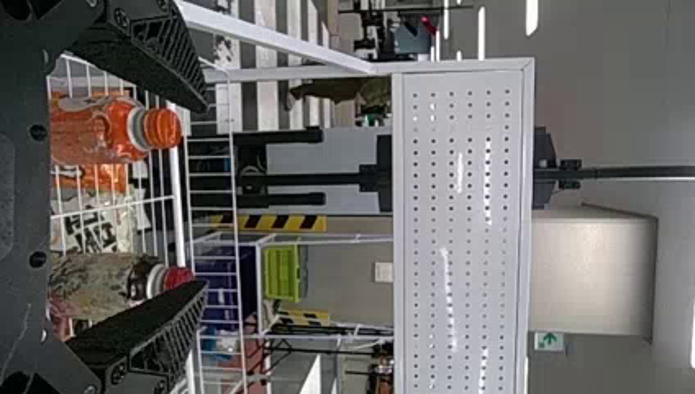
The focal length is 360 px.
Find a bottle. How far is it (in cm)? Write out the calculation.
Location: (107, 132)
Edge pixels: (114, 95), (117, 163)
Size in the image = sqrt((117 - 114)**2 + (163 - 95)**2) = 68 px
Physical size ~ 6.2 cm
Depth = focal length * physical size / size in the image = 360 * 6.2 / 68 = 32.8 cm
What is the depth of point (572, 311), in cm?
204.5
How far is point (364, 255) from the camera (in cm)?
222.6
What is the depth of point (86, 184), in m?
0.513
